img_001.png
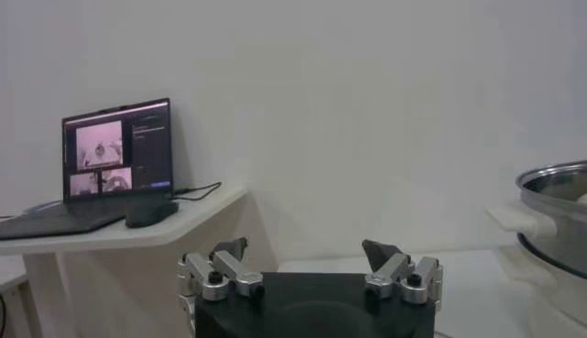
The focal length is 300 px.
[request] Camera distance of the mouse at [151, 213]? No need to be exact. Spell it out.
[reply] fifty-three centimetres
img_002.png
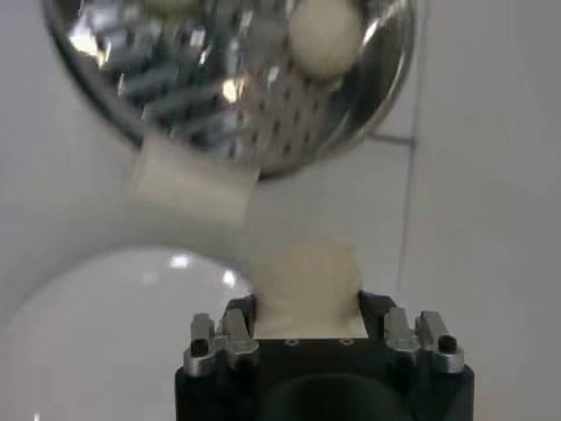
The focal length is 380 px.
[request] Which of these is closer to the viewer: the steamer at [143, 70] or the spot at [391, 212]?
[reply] the steamer at [143, 70]
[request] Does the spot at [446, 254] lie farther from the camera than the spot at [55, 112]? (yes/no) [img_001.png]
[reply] no
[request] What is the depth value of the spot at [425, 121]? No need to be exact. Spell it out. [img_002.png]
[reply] sixty centimetres
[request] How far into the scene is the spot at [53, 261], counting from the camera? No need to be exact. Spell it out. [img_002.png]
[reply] forty-one centimetres
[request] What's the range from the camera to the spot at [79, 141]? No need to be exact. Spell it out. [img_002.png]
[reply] forty-two centimetres
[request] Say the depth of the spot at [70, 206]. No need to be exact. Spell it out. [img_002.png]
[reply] forty-two centimetres
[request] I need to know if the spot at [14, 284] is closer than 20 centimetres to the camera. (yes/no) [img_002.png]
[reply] no
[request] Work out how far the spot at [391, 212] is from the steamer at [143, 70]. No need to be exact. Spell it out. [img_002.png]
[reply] forty-one centimetres
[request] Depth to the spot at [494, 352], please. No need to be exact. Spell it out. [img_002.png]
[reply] forty-four centimetres
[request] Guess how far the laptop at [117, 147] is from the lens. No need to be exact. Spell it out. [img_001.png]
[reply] eighty-one centimetres
